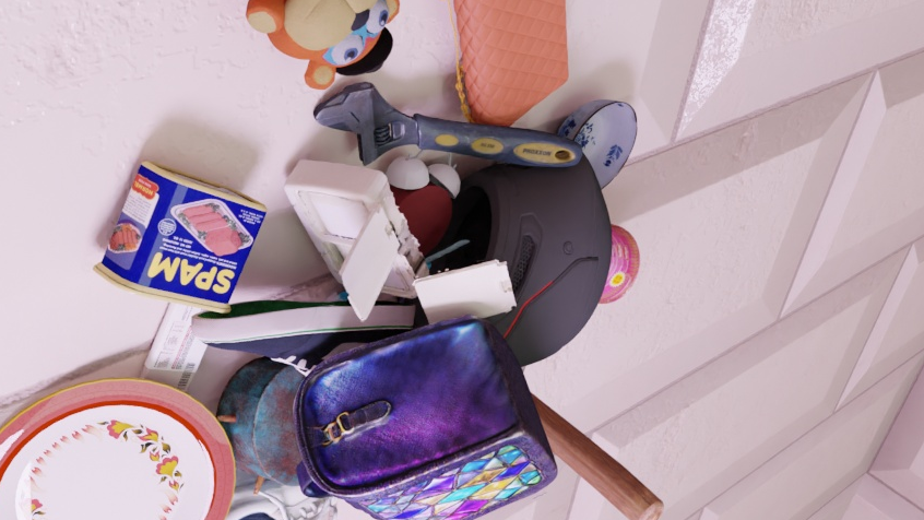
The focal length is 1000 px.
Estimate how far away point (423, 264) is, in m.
0.958
